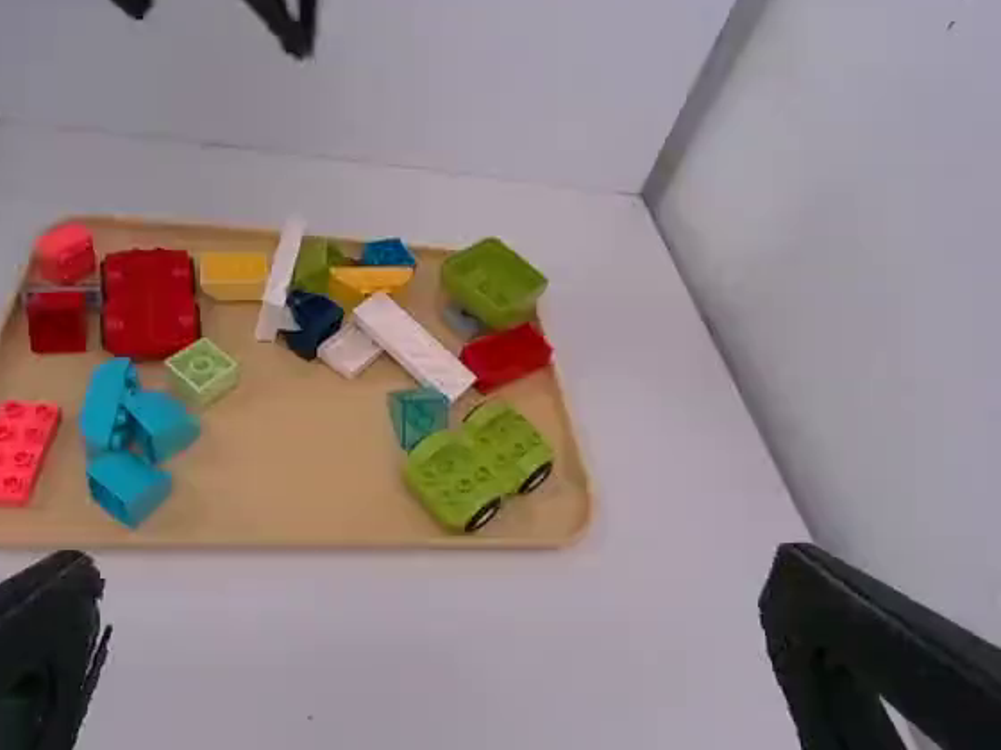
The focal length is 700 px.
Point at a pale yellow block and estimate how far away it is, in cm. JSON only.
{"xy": [227, 275], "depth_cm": 50.5}
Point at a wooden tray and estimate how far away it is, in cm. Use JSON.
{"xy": [295, 459], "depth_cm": 44.0}
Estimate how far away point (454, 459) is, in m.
0.437
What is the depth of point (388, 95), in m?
0.643
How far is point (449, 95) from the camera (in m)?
0.649
